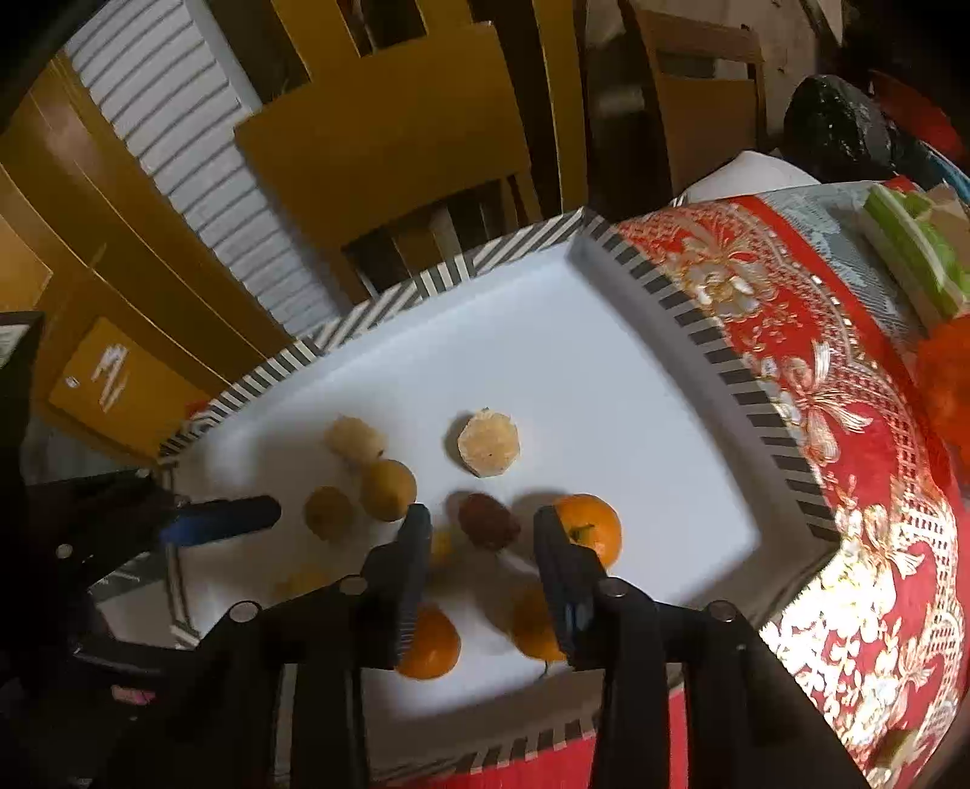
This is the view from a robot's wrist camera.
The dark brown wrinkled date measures 2.7 centimetres across.
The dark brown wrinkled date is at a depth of 15.2 centimetres.
